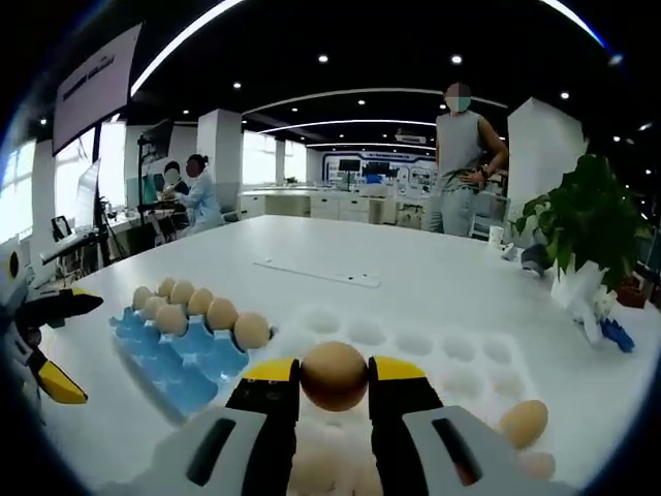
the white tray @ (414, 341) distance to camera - 216 millimeters
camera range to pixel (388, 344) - 214 millimeters
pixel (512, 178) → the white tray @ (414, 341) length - 3879 millimeters
